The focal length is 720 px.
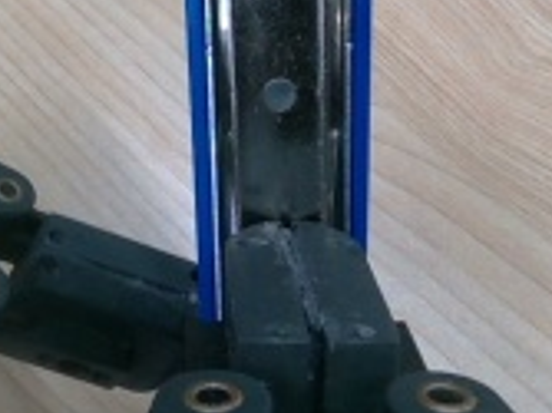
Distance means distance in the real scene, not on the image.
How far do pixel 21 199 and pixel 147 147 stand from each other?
83mm

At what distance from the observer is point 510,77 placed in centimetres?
21.4

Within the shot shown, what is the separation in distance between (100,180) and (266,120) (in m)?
0.113

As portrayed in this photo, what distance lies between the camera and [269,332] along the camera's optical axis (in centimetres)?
7.7

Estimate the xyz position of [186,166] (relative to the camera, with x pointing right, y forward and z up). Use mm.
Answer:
(-25, 197, 11)

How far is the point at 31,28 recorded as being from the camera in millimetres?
226

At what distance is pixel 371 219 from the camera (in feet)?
0.618

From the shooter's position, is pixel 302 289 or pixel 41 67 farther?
pixel 41 67

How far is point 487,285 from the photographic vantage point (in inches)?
7.02

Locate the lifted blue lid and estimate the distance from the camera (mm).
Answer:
(279,51), 91 mm

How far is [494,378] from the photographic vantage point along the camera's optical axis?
6.53 inches

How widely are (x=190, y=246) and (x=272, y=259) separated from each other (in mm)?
96

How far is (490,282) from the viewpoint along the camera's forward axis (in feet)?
0.586

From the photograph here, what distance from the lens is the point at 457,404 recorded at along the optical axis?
70 millimetres

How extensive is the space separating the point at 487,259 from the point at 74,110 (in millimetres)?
122

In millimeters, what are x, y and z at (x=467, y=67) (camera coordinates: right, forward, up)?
(55, 216, 40)

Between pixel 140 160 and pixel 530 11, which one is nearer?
pixel 140 160
